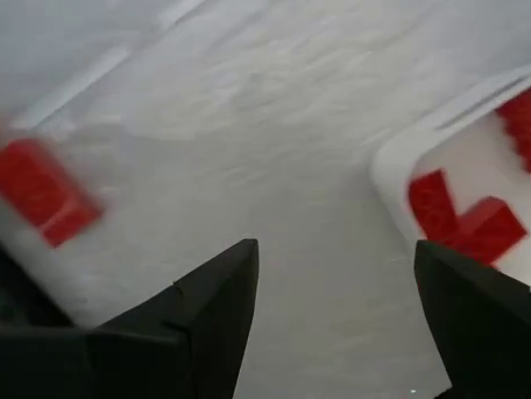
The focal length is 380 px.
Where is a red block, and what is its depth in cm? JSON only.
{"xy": [25, 173], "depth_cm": 22.7}
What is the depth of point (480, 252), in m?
0.262
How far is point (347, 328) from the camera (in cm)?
29.4
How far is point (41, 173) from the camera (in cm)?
22.9
